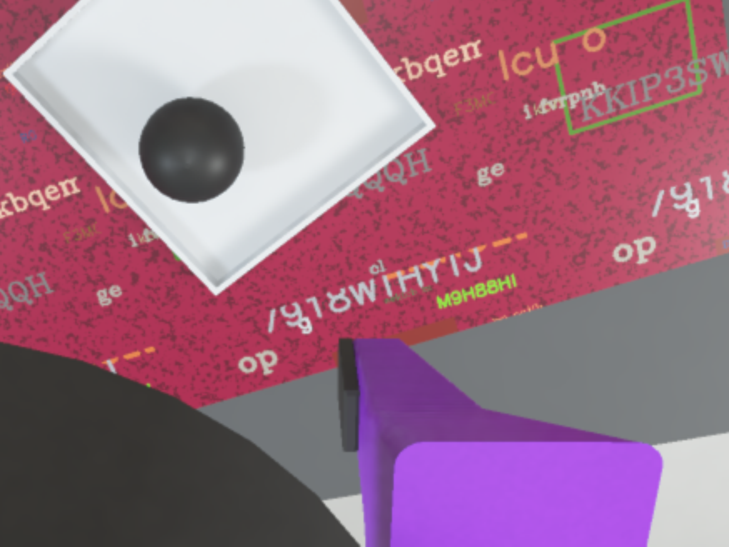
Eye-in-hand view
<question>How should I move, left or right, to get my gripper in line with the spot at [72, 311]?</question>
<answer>left</answer>
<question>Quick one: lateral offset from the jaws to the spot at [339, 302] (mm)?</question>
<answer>Just about 56 millimeters right.</answer>
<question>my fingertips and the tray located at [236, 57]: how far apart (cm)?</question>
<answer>The gap is 34.7 centimeters.</answer>
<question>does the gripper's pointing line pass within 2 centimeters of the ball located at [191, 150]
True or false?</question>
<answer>False.</answer>
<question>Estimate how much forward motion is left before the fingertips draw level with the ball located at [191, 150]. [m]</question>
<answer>Approx. 0.291 meters.</answer>
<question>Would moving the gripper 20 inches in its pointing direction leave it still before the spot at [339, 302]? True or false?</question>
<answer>False.</answer>
